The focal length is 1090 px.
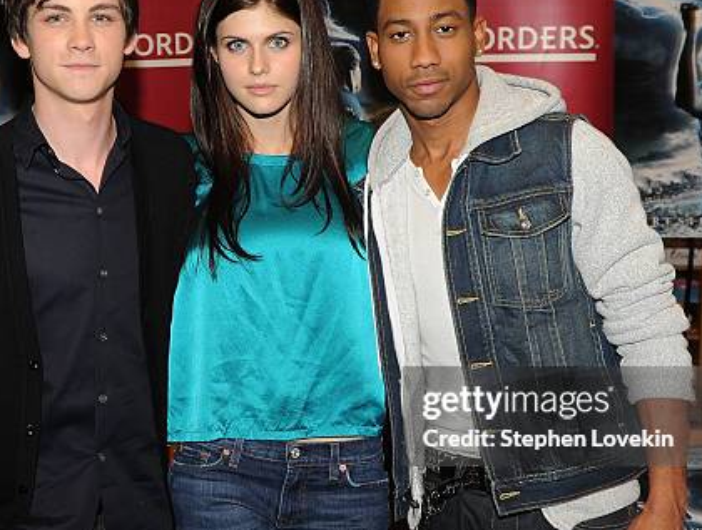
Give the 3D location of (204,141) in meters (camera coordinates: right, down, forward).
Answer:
(-0.28, -0.23, 2.05)

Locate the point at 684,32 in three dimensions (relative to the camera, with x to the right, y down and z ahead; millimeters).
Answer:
(1332, -928, 4412)

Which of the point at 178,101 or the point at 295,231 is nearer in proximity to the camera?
the point at 295,231

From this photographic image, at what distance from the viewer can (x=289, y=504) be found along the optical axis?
186 cm

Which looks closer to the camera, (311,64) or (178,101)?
(311,64)

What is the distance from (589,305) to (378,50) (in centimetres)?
61

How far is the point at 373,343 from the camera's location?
6.36ft

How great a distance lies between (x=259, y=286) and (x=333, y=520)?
423 mm

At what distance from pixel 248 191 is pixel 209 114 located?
199 millimetres

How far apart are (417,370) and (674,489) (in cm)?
48

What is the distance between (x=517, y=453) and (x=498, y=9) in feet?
10.3

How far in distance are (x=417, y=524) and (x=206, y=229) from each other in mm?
690

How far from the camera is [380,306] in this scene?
1930 millimetres

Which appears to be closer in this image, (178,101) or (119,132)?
(119,132)

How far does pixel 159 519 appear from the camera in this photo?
1938 millimetres

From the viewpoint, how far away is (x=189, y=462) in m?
1.88

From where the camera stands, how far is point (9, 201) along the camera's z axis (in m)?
1.81

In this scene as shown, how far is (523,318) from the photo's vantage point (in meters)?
1.89

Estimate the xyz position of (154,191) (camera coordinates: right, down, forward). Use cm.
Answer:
(-35, -13, 193)

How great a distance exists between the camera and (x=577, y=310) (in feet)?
6.17

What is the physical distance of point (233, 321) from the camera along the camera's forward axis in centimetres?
190
